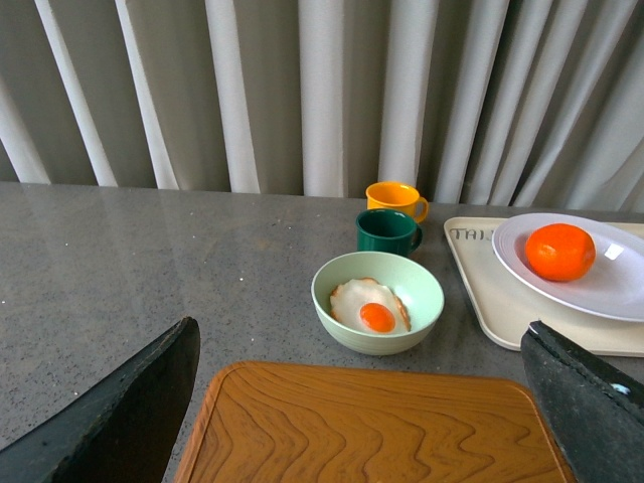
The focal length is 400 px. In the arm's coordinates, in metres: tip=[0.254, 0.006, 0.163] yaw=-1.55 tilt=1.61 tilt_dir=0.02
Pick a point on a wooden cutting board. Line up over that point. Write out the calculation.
Wooden cutting board: pixel (371, 427)
Where the gripper would land: below the image
Gap right in the image ≈ 0.038 m
Gap up in the image ≈ 0.134 m
Image right, in the arm's axes = (cos(yaw), sin(yaw)) = (cos(-1.55), sin(-1.55)) = (0.021, -1.000)
Image up, in the arm's axes = (-sin(yaw), cos(yaw)) = (1.000, 0.021)
Move = gap right · image right + gap up · image up = 0.038 · (0.021, -1.000) + 0.134 · (1.000, 0.021) = (0.135, -0.035) m
New position = tip + move = (0.254, 0.006) + (0.135, -0.035) = (0.389, -0.029) m
Distance to move = √(0.135² + (-0.035)²) = 0.139 m
Already lined up (within 0.02 m)? 0.139 ≥ 0.02, so no
